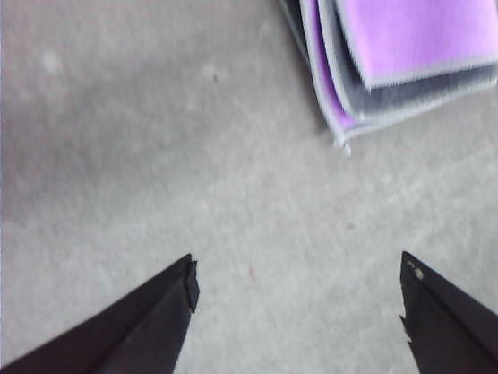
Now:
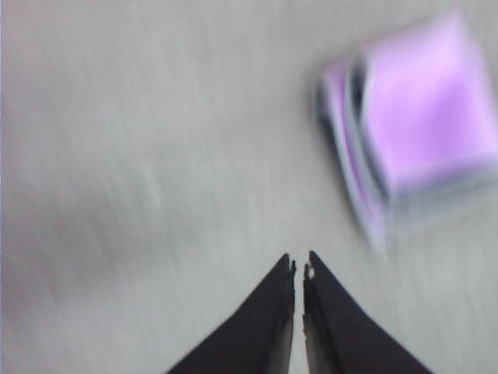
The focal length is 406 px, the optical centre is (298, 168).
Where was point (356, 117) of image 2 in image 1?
out of view
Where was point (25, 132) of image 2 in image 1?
out of view
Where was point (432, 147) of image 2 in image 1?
[421, 36]
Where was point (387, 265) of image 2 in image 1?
[350, 176]
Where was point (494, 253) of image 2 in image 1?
[471, 167]
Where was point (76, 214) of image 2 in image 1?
out of view
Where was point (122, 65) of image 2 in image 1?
out of view
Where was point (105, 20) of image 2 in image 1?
out of view
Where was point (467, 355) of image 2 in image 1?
hidden
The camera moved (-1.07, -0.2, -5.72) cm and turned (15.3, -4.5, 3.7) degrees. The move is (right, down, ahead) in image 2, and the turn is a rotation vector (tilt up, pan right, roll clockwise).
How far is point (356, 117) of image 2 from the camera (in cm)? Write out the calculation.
Match in image 1: out of view, so can't triangulate
Depth by eye ≈ 29.5 cm
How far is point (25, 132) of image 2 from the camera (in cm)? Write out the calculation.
Match in image 1: out of view, so can't triangulate
Depth by eye ≈ 26.2 cm
